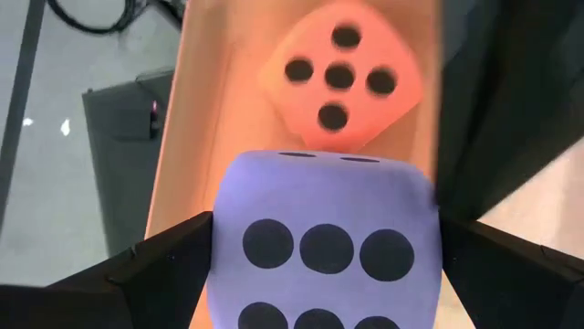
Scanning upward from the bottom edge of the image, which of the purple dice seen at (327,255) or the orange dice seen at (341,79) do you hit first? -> the purple dice
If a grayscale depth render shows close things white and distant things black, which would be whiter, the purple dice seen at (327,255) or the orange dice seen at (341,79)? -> the purple dice
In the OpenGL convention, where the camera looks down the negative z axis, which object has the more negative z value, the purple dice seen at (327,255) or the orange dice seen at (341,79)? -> the orange dice
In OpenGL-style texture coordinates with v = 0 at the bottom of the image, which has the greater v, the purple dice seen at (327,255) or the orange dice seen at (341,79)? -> the orange dice
